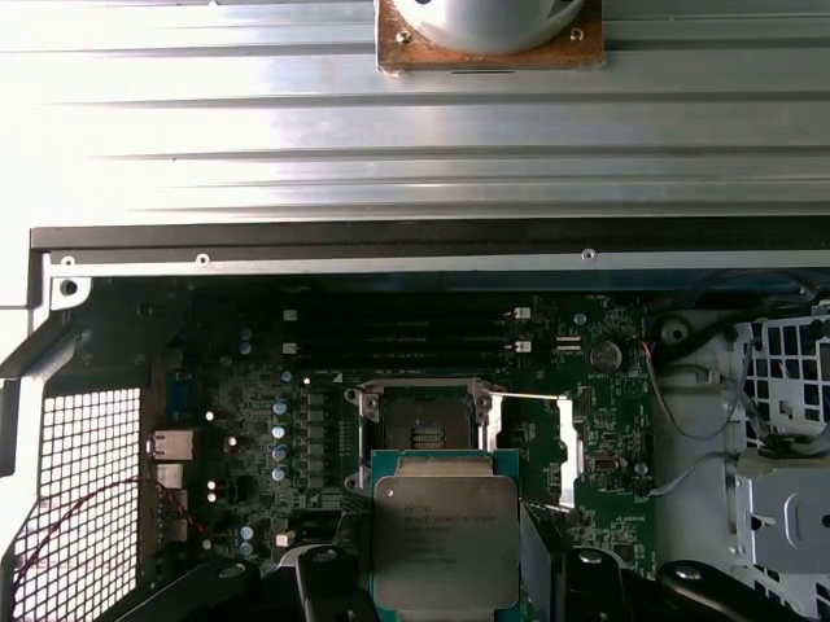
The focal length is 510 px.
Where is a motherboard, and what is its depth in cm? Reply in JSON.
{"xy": [295, 388], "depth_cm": 32.7}
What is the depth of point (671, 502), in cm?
33.3
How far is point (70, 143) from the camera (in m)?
0.357
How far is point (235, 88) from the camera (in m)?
0.359
